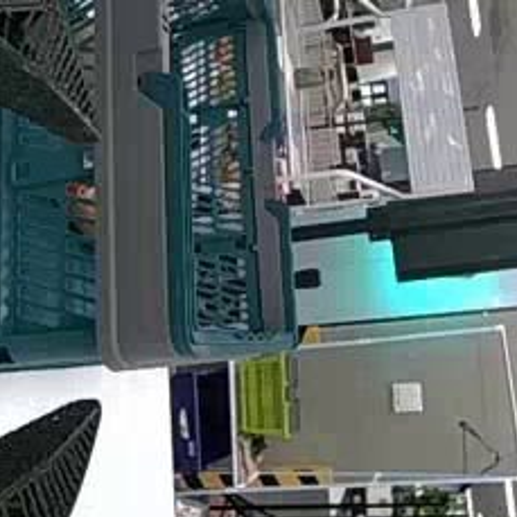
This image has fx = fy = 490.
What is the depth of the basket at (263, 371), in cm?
209.6
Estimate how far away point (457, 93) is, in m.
1.624
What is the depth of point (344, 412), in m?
2.248
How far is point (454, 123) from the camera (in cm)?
160.7
